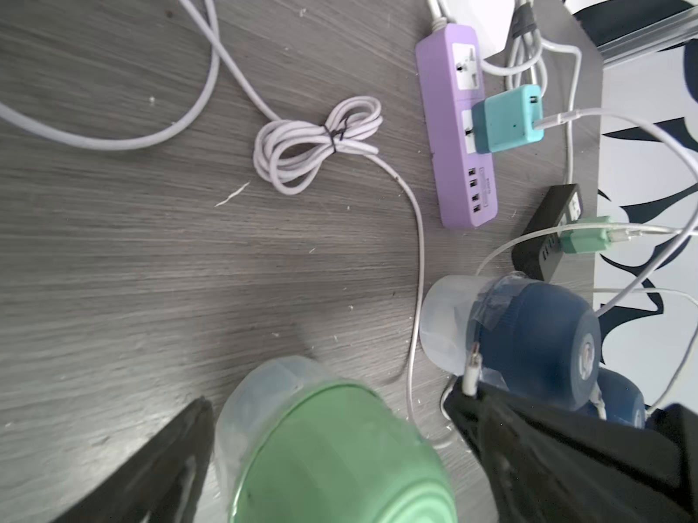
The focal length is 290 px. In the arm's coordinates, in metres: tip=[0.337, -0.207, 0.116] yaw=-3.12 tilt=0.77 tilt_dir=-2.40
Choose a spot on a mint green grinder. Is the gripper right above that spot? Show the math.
Mint green grinder: pixel (343, 456)
Where the gripper would land: (242, 343)
Offset right in the image ~ 0.006 m
Offset up in the image ~ -0.016 m
Image right, in the arm's axes = (cos(yaw), sin(yaw)) = (cos(-3.12), sin(-3.12)) = (-1.000, -0.022)
Image up, in the arm's axes = (-sin(yaw), cos(yaw)) = (0.022, -1.000)
Move = offset right * image right + offset up * image up = 0.006 * (-1.000, -0.022) + (-0.016) * (0.022, -1.000) = (-0.006, 0.016) m
New position = tip + move = (0.337, -0.207) + (-0.006, 0.016) = (0.331, -0.191) m
Distance to move = sqrt((-0.006)**2 + 0.016**2) = 0.017 m
Lined up (within 0.02 m)? 0.017 < 0.02, so yes
